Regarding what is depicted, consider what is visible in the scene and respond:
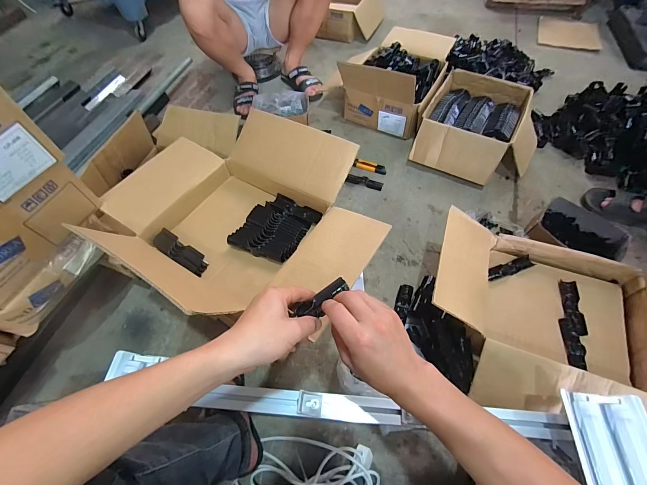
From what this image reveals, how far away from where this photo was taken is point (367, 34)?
5.074 ft

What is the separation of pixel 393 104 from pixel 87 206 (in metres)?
0.940

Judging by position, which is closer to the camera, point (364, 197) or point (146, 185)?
point (146, 185)

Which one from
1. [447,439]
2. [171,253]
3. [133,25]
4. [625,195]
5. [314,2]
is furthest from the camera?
[133,25]

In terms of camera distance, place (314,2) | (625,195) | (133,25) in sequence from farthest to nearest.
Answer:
(133,25) → (314,2) → (625,195)

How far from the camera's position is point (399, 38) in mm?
1265

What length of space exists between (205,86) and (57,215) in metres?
1.047

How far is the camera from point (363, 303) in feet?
1.131

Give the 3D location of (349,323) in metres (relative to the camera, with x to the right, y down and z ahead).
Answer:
(0.027, 0.086, 0.326)

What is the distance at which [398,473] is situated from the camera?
619mm

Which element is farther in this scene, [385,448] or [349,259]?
[385,448]

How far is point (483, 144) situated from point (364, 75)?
17.71 inches

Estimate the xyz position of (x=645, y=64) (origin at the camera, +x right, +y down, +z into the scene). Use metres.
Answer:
(1.438, -0.794, 1.372)

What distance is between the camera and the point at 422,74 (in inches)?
45.19

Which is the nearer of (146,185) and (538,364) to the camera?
(538,364)

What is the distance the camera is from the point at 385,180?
3.412 feet

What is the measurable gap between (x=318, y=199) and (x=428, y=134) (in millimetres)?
556

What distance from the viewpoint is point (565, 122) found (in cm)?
110.6

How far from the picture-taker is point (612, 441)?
47.7cm

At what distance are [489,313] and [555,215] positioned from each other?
46.5cm

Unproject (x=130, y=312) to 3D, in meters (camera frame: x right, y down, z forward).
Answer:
(-0.514, 0.186, 0.817)

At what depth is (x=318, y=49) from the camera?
148.9cm

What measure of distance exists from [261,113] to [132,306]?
611 mm
